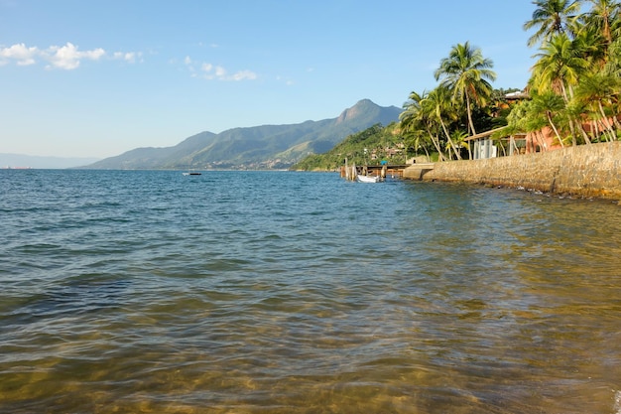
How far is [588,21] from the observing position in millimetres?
36188

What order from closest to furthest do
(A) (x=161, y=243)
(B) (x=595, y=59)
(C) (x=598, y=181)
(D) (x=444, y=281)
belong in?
(D) (x=444, y=281)
(A) (x=161, y=243)
(C) (x=598, y=181)
(B) (x=595, y=59)

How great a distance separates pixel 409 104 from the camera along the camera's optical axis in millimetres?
58844

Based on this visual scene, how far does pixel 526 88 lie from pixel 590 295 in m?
62.2

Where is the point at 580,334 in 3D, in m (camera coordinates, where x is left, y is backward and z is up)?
(-3.02, -4.64, -1.42)

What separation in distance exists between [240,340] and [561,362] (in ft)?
10.7

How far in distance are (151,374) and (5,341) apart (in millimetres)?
2196

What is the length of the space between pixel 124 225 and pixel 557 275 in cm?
1355

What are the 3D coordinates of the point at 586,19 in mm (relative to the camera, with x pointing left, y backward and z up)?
(-24187, -36281, 16414)

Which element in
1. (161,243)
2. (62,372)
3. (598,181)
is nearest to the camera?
(62,372)

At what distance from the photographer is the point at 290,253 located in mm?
9859

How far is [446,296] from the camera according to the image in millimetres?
6207

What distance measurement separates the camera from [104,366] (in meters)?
4.06

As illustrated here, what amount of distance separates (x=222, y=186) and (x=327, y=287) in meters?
49.7

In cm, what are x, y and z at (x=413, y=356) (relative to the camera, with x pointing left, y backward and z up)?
(-103, -414, -150)

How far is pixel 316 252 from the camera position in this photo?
9922 millimetres

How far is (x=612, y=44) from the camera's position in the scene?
29.2 m

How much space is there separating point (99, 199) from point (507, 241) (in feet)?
88.2

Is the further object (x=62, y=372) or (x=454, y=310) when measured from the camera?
(x=454, y=310)

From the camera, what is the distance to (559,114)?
2927 centimetres

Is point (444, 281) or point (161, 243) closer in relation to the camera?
point (444, 281)

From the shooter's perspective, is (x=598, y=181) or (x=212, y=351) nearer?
(x=212, y=351)

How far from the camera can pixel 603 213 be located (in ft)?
51.9
